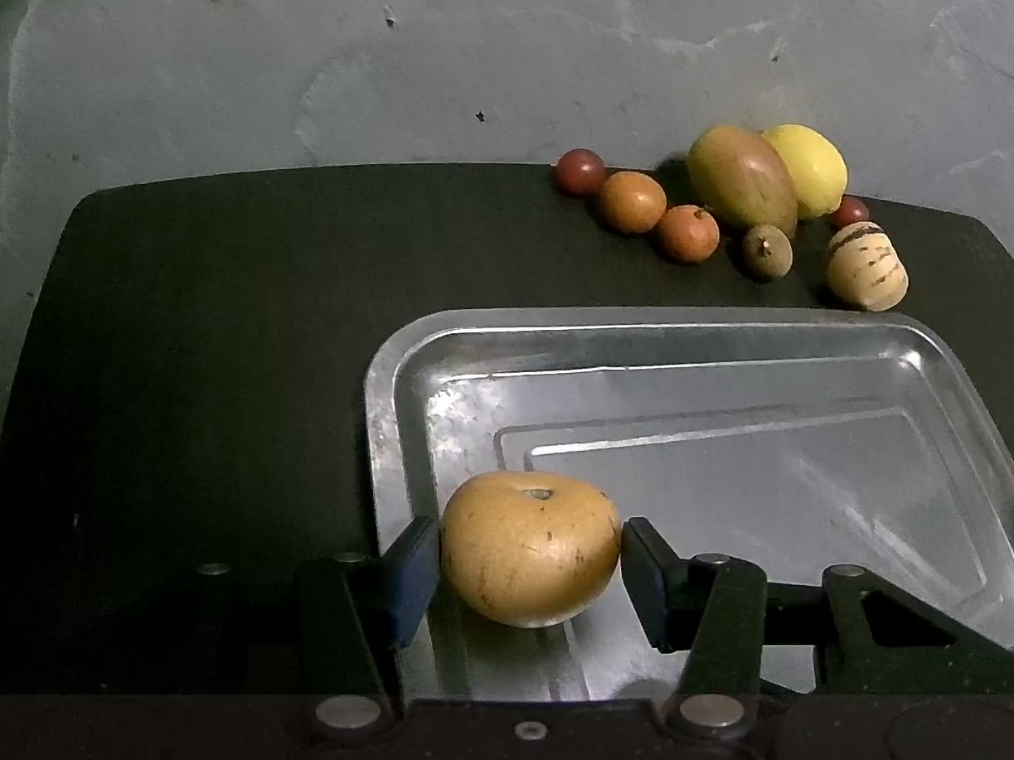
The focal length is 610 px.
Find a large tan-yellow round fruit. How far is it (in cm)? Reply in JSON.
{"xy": [529, 547], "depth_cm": 14.1}
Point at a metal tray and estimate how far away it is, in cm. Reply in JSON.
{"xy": [773, 344], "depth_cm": 26.5}
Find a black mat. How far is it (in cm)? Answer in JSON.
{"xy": [193, 352], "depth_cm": 21.0}
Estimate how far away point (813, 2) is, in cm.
26.9
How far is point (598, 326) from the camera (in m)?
0.238
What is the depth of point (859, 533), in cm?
21.8
